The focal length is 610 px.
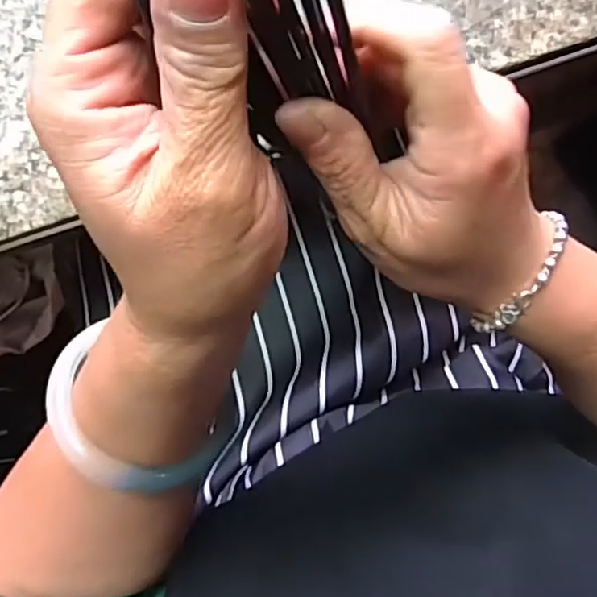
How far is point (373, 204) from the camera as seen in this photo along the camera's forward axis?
0.604 feet

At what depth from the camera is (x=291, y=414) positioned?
413 mm

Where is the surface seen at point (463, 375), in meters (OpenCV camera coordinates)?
(0.112, 0.046, 0.415)

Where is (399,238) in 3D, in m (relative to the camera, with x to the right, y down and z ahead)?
(0.033, -0.021, 0.190)

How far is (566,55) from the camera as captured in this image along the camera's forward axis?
0.289m

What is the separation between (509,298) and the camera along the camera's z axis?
222 mm

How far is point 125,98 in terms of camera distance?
0.142m

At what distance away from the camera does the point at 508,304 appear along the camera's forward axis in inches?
8.77

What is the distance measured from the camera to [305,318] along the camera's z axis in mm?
458

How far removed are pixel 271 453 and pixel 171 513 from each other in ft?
0.434

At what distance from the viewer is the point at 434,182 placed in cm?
17.0

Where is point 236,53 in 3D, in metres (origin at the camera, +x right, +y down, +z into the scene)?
(-0.013, -0.054, 0.126)

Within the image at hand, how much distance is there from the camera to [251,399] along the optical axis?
0.459 m
